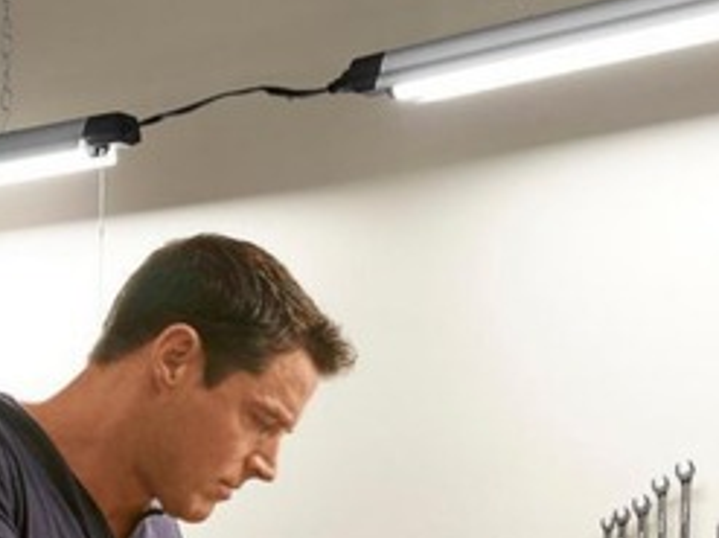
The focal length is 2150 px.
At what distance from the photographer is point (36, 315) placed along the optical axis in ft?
15.1

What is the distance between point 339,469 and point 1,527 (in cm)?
198

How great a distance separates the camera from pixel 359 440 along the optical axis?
4.09 meters

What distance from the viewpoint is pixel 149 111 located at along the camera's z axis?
451 cm

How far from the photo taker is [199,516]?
97.4 inches

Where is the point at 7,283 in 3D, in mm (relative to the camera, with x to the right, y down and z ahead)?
(-761, 33, 4676)

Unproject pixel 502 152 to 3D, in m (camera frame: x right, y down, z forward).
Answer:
(0.26, -0.21, 3.97)

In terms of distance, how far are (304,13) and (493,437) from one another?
3.18ft

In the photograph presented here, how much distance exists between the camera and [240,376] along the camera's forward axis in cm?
243

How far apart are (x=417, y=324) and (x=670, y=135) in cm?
63

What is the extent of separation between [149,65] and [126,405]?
7.31 ft

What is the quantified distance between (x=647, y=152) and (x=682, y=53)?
18 centimetres

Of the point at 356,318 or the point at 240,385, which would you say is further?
the point at 356,318

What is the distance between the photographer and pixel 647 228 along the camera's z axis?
147 inches

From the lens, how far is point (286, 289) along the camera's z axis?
2461 mm

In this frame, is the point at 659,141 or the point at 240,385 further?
the point at 659,141

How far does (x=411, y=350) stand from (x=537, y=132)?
0.48 m

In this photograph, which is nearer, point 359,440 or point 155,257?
point 155,257

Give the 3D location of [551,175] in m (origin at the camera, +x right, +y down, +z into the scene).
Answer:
(0.35, -0.17, 3.89)

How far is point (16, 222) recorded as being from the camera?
15.4ft

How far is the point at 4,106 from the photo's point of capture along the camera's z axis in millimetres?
4776
